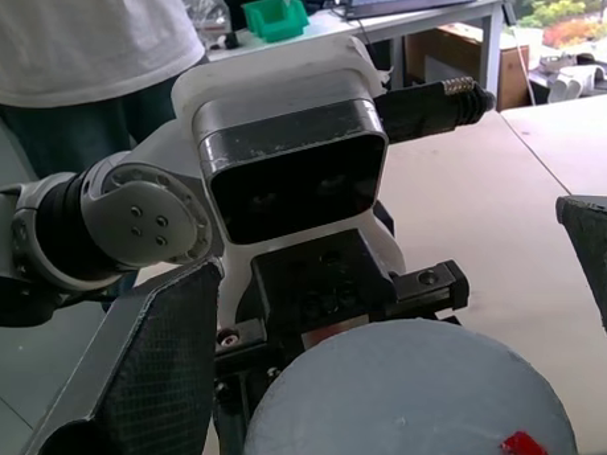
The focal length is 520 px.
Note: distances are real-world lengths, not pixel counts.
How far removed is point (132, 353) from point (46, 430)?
0.013 m

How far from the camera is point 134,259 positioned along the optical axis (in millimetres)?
257

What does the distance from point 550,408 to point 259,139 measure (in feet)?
0.243

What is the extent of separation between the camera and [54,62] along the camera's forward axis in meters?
0.959

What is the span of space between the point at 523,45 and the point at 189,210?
1231mm

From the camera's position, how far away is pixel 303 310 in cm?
13.5

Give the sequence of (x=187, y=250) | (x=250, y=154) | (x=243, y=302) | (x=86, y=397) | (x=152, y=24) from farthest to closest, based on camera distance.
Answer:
1. (x=152, y=24)
2. (x=187, y=250)
3. (x=243, y=302)
4. (x=250, y=154)
5. (x=86, y=397)

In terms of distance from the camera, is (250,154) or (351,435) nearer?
(351,435)

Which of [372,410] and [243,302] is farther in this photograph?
[243,302]

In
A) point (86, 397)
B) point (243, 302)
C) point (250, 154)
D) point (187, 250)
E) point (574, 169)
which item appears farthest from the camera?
point (574, 169)

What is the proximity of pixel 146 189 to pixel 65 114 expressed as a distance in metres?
0.863

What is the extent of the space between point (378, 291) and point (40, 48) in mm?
1006

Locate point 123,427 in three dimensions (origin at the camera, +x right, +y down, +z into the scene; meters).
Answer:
(-0.022, 0.025, 0.067)

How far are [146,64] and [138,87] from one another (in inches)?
1.87

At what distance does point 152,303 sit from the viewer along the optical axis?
80 mm

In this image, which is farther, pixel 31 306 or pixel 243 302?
pixel 31 306

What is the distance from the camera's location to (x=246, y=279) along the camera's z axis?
6.04 inches

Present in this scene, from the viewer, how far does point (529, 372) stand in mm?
77

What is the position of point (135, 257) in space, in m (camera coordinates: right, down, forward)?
(-0.079, 0.014, 0.254)

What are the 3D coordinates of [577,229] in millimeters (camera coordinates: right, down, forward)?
(51, 0, 94)

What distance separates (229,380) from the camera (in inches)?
5.30

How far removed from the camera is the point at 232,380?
0.442 ft

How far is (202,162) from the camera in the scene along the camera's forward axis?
112 mm
